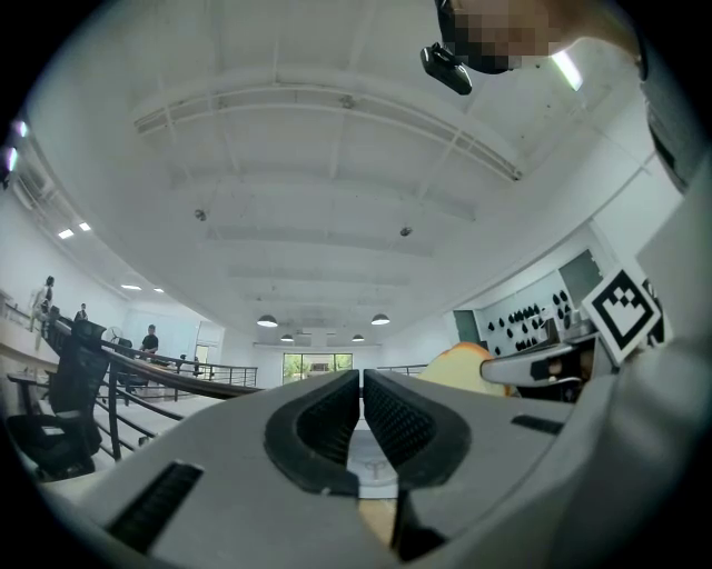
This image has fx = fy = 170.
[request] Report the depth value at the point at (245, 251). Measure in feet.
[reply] 11.8 feet
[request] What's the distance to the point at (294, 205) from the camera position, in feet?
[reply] 9.1 feet
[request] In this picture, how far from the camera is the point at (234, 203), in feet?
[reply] 8.2 feet
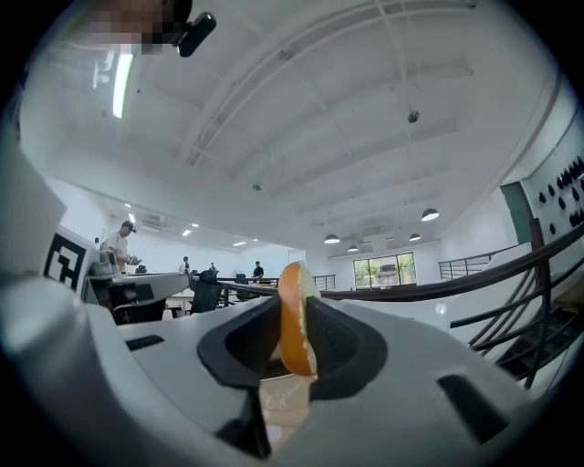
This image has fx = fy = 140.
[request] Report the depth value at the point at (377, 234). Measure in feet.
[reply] 19.6 feet
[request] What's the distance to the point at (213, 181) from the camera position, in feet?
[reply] 10.4 feet
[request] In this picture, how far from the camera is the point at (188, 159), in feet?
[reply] 7.9 feet
